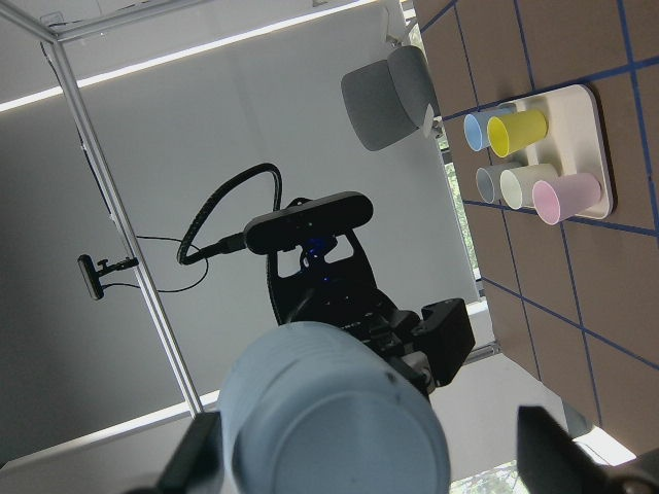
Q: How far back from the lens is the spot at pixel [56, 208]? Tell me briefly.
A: Measured from the camera, the spot at pixel [56, 208] is 2.33 m away.
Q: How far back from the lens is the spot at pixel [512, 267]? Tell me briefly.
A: Measured from the camera, the spot at pixel [512, 267] is 1.21 m away.
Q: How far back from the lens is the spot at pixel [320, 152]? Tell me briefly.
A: Measured from the camera, the spot at pixel [320, 152] is 2.39 m away.
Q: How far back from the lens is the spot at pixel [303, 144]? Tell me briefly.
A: Measured from the camera, the spot at pixel [303, 144] is 2.38 m away.
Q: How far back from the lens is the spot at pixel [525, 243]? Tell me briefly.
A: Measured from the camera, the spot at pixel [525, 243] is 1.09 m away.
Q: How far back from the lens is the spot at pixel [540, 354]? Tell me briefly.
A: Measured from the camera, the spot at pixel [540, 354] is 1.21 m away.
